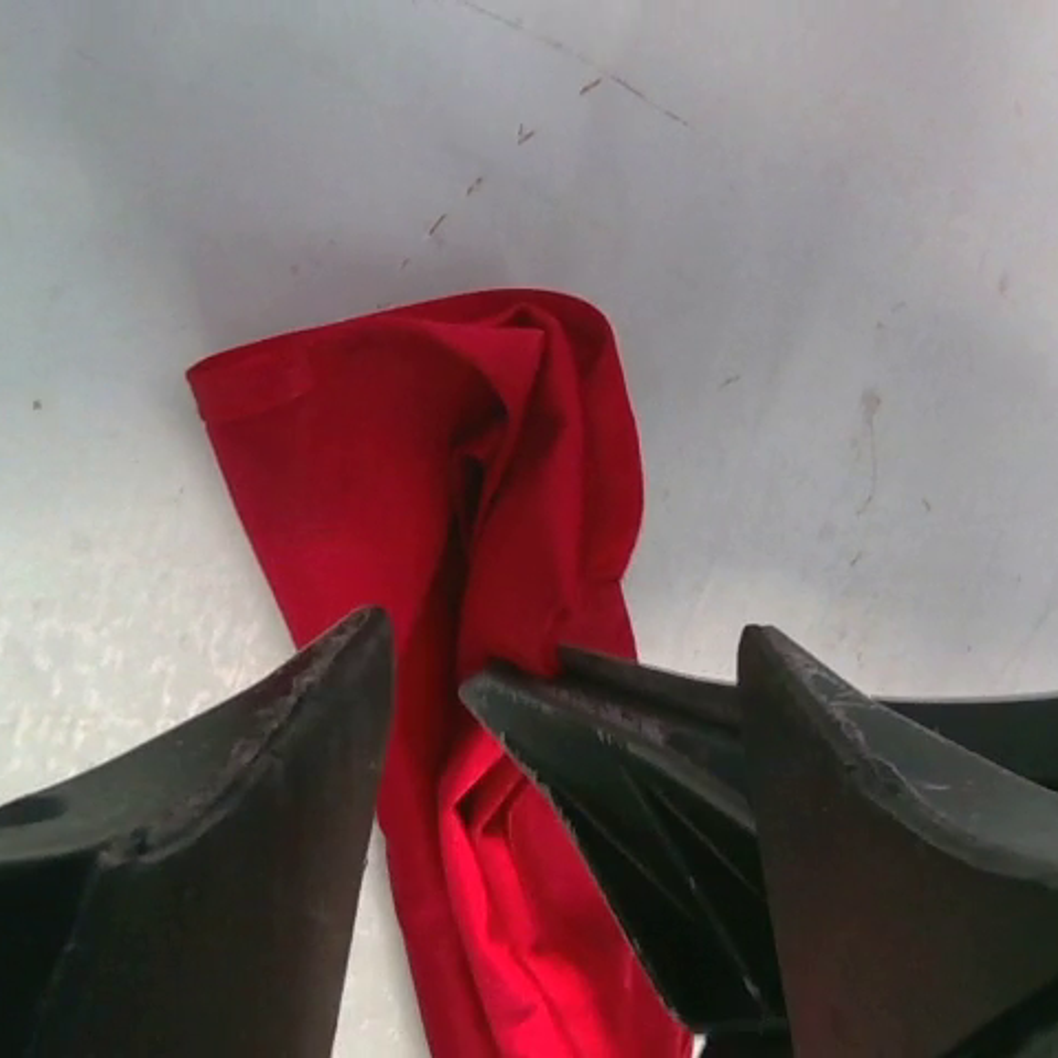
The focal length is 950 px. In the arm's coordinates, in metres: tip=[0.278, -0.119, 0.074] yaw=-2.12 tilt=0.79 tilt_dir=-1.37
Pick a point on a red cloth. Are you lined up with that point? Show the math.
Red cloth: pixel (424, 424)
Going straight down, the gripper lands at: (401, 540)
Error right in the picture: about 0.006 m
Error up in the picture: about 0.023 m
Picture right, in the arm's axes = (cos(yaw), sin(yaw)) = (cos(-2.12), sin(-2.12)) = (-0.522, -0.853)
Picture up, in the arm's axes = (-sin(yaw), cos(yaw)) = (0.853, -0.522)
Move = error right * picture right + error up * picture up = 0.006 * (-0.522, -0.853) + 0.023 * (0.853, -0.522) = (0.016, -0.017) m
Target = tip + move = (0.278, -0.119) + (0.016, -0.017) = (0.294, -0.136) m
Length of the move = sqrt(0.016^2 + (-0.017)^2) = 0.023 m
Lined up (within 0.02 m)? 0.023 >= 0.02, so no
